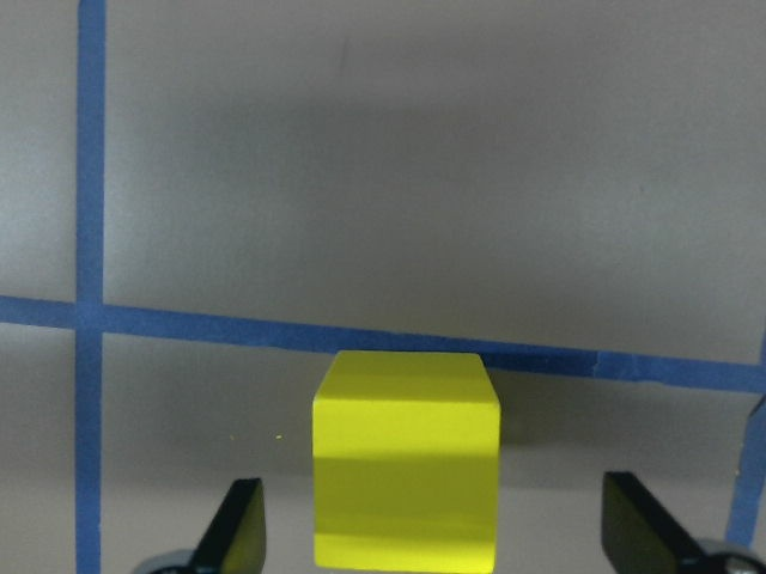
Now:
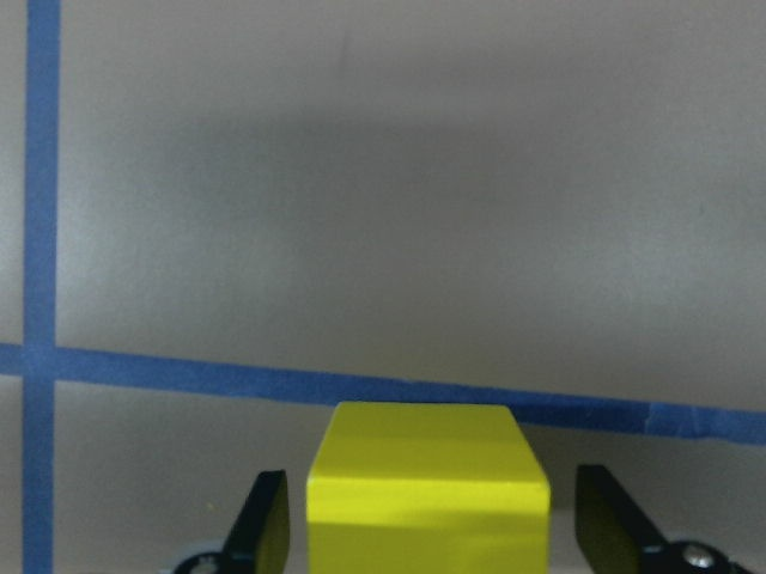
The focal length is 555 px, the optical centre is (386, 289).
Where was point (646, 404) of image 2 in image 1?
[595, 353]
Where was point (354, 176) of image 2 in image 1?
[352, 161]
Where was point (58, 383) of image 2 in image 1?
[105, 335]
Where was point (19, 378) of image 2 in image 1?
[72, 331]
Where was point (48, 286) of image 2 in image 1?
[96, 253]
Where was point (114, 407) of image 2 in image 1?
[152, 354]
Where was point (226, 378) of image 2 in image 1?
[245, 330]
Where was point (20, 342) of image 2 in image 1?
[73, 301]
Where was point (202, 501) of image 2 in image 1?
[226, 433]
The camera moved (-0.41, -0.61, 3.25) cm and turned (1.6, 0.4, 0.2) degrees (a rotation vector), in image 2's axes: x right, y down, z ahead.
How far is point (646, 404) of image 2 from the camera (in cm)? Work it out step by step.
Same point in image 1: (595, 353)
Lens distortion: small
Corrected for the turn = (595, 353) rotated by (-1.6, -0.4, -0.2) degrees = (592, 368)
Shift in x = 592 - 646 = -54 px
Pixels from centre = 592 - 386 = 206 px
Depth = (focal length * move right - pixels from centre * move ahead) / shift = (555 * (-0.41) - 206 * 3.25) / (-54) = (-227.55 - 669.5) / (-54) = -897.05 / (-54) = 16.6 cm
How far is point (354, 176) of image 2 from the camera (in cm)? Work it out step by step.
Same point in image 1: (352, 161)
Lens distortion: small
Corrected for the turn = (352, 161) rotated by (-1.6, -0.4, -0.2) degrees = (348, 177)
Shift in x = 348 - 354 = -6 px, too small to triangulate
Depth ≈ 15.9 cm
